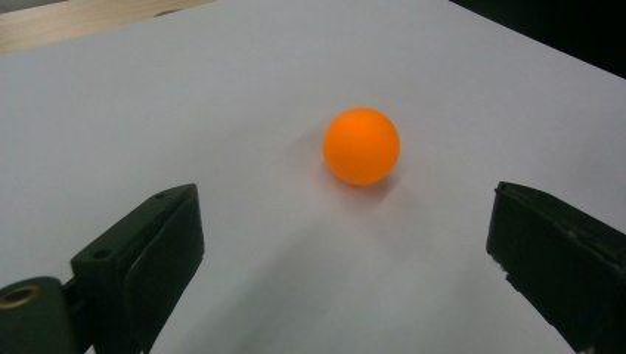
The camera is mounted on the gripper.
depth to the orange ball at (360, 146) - 152 mm
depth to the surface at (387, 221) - 167 mm
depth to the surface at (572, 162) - 213 mm
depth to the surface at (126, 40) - 232 mm
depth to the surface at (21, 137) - 169 mm
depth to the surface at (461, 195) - 184 mm
